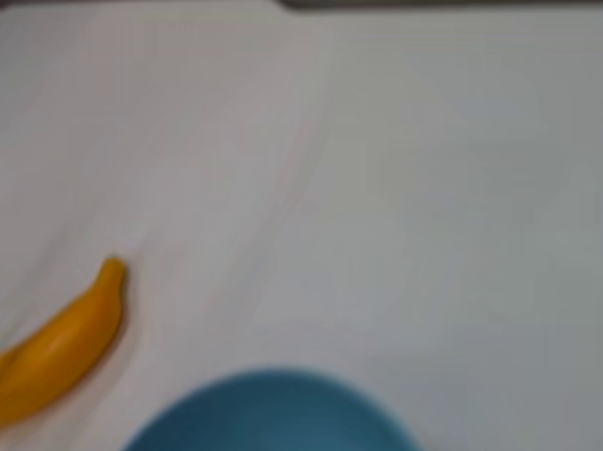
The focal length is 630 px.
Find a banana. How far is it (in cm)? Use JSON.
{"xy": [58, 347], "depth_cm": 35.1}
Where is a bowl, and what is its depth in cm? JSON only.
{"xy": [267, 434], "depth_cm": 27.6}
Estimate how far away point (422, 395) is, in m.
0.294
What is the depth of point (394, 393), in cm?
30.0
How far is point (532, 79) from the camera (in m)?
0.389
